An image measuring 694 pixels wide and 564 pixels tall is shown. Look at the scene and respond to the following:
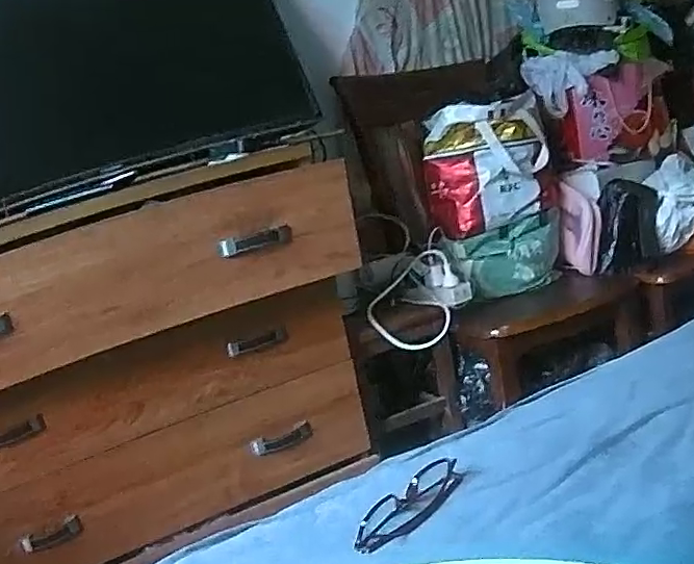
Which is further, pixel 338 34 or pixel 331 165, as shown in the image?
pixel 338 34

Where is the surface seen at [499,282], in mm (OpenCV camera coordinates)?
(331, -2, 1675)

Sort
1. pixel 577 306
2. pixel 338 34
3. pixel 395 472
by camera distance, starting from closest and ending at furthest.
pixel 395 472, pixel 577 306, pixel 338 34

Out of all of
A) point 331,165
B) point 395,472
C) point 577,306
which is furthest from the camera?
point 577,306

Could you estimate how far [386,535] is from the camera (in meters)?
0.666

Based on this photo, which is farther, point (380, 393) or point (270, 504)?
point (380, 393)

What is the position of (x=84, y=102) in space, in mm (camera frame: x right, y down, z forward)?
(-527, -376, 1474)

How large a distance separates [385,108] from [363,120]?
6.9 centimetres

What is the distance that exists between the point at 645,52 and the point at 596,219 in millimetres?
531

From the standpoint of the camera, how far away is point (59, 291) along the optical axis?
113.7cm

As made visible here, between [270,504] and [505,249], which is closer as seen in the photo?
[270,504]

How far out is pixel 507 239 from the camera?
1.691m

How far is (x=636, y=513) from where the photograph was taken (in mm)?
616

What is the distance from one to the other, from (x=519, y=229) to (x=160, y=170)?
0.781 m

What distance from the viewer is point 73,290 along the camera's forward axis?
114.6 centimetres

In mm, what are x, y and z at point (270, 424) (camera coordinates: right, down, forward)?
(-143, 257, 1408)

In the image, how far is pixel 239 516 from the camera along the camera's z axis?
54.89 inches

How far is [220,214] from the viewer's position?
1224 mm

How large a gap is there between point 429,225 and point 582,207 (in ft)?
1.151

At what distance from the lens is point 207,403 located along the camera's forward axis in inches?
53.23

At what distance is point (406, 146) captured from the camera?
5.987 feet

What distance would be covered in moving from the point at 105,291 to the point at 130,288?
0.131ft

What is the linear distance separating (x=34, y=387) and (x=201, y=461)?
335 millimetres
